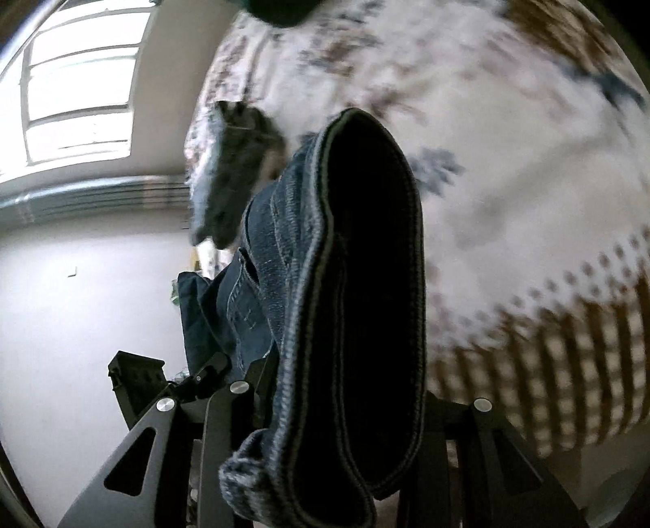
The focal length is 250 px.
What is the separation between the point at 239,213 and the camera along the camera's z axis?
1.705ft

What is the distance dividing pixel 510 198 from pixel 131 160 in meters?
2.488

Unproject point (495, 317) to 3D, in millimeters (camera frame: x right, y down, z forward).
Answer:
(156, 39, 186)

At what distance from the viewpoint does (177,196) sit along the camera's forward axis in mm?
2062

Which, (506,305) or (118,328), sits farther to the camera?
(118,328)

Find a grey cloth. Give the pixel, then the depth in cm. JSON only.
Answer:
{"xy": [239, 170], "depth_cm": 44.1}

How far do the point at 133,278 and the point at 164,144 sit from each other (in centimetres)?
120.2

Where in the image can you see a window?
(77, 81)

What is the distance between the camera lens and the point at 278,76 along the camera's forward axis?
42.5 cm

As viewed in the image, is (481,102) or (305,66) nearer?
(481,102)

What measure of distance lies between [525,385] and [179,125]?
7.536 ft

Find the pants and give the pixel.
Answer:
(365, 260)

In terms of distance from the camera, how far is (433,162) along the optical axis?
211 mm

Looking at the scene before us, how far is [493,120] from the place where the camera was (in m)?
0.153

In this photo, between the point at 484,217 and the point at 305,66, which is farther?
the point at 305,66

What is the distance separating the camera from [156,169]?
1.797m

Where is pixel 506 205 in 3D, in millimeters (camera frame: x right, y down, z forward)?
(153, -57, 162)

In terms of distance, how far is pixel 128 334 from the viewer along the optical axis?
161.5cm

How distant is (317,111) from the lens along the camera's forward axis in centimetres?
33.9

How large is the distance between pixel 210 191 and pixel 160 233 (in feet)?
6.990
